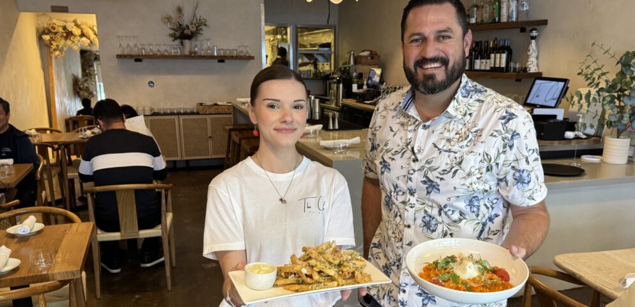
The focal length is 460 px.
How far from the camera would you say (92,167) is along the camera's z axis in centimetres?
358

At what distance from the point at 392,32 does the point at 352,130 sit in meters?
3.98

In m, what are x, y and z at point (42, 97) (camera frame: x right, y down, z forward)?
(-4.48, -0.90, 7.70)

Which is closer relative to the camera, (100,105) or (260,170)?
(260,170)

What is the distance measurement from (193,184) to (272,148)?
17.4ft

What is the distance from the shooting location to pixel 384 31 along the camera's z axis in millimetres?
7900

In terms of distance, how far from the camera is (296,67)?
33.4 feet

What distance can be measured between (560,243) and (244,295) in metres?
2.76

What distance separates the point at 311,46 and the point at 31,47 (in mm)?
5188

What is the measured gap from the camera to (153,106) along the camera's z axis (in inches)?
289

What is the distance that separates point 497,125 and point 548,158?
251cm

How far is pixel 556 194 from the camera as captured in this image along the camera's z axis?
302 cm

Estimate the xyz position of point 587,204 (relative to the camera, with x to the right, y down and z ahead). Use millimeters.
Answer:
(1846, 348, 3119)

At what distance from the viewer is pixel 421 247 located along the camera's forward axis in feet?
4.35

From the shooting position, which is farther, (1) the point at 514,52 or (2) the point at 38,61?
(2) the point at 38,61

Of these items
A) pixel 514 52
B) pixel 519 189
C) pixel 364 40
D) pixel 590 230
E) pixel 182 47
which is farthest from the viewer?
pixel 364 40

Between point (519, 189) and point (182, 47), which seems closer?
point (519, 189)

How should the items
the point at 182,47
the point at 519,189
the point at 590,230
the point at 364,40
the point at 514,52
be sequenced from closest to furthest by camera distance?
the point at 519,189, the point at 590,230, the point at 514,52, the point at 182,47, the point at 364,40

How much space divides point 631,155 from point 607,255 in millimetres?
1701

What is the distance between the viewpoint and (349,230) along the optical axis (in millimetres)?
1460

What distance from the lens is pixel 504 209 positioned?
1450 mm

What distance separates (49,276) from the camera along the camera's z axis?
6.46 feet

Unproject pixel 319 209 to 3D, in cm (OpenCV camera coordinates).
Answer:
(1, 17, 143)
